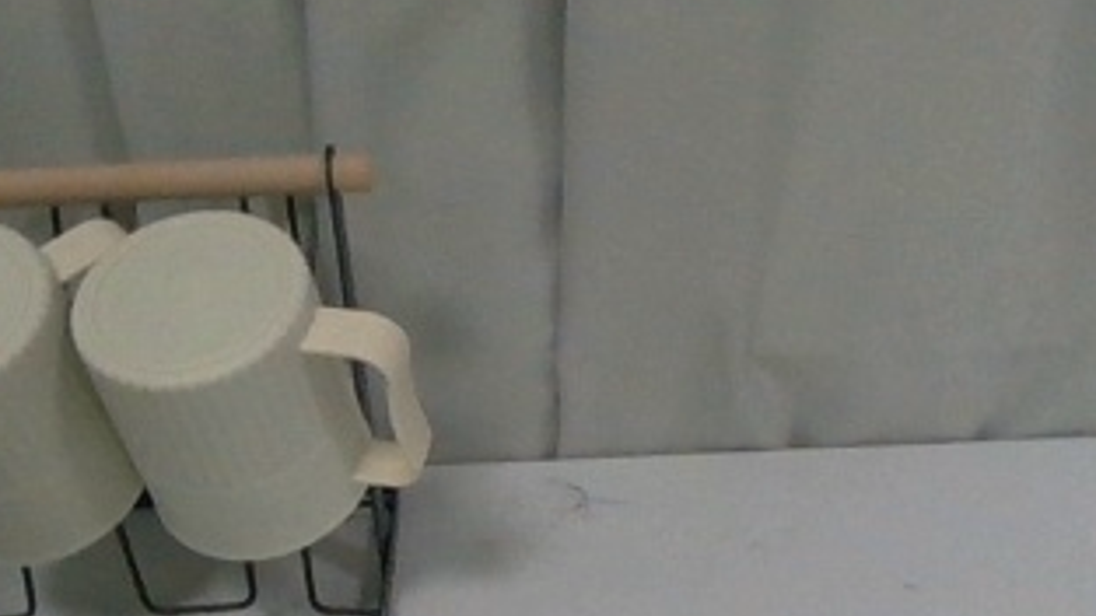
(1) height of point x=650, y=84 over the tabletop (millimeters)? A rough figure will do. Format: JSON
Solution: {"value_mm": 182}
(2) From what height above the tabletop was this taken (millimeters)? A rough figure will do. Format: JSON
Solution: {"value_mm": 331}
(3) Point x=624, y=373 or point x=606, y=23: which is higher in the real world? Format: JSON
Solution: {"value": "point x=606, y=23"}
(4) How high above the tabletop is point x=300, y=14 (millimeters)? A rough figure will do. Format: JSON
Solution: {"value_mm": 213}
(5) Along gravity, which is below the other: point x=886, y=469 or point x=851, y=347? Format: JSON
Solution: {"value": "point x=886, y=469"}
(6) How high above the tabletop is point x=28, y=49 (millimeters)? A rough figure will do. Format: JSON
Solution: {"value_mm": 203}
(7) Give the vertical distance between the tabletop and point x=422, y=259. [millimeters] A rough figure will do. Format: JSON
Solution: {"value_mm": 109}
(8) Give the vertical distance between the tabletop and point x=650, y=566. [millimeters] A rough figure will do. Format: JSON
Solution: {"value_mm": 0}
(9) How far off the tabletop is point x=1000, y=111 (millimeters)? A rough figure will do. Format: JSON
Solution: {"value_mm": 165}
